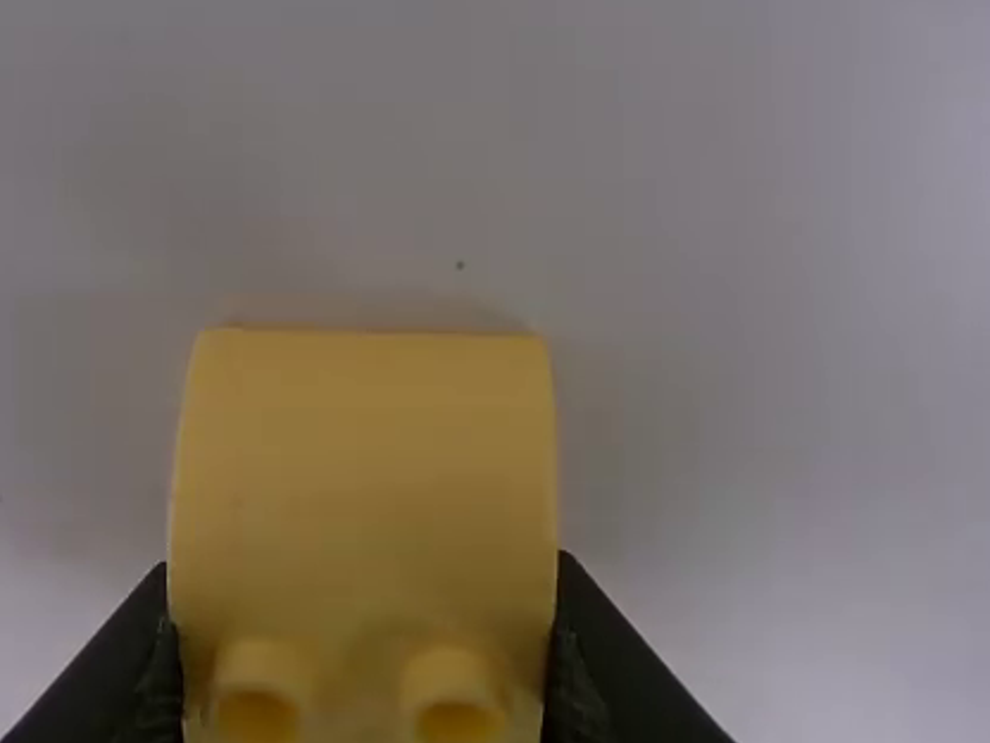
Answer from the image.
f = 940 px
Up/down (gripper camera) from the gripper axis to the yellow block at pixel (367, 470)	up
